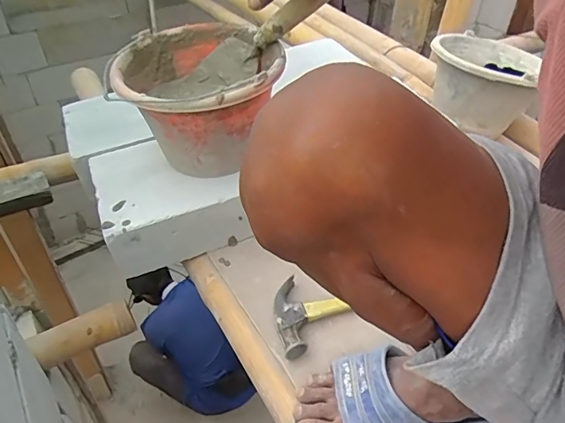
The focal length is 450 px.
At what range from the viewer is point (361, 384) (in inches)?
20.19

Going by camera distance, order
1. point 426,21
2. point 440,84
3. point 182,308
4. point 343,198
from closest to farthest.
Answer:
point 343,198 → point 440,84 → point 426,21 → point 182,308

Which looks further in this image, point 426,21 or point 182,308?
point 182,308

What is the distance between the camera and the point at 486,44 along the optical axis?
0.998 metres

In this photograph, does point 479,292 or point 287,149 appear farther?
point 479,292

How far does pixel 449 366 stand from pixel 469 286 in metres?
0.062

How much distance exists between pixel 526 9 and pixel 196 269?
1447 mm

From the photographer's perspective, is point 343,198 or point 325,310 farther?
point 325,310

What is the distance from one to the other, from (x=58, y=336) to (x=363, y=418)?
0.487 meters

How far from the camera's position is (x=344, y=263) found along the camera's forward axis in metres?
0.264

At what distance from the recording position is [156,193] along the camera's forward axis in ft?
2.193

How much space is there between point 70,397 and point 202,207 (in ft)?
1.766

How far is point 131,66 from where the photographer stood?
0.666 m

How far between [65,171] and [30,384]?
56.1 centimetres

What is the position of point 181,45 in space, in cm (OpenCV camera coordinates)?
(-15.8, -26.0, 71.4)

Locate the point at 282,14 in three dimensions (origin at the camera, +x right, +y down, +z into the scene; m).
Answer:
(0.001, -0.269, 0.622)

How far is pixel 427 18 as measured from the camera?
1.545 meters

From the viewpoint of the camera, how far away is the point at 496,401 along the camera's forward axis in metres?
0.330

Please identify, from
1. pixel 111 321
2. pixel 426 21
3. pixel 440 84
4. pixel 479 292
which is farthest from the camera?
pixel 426 21

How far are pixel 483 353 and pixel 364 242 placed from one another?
0.411ft

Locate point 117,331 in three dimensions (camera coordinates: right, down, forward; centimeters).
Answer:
(-26.4, 19.3, 72.8)

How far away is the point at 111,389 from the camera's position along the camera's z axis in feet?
7.305

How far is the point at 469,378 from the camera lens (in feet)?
0.995
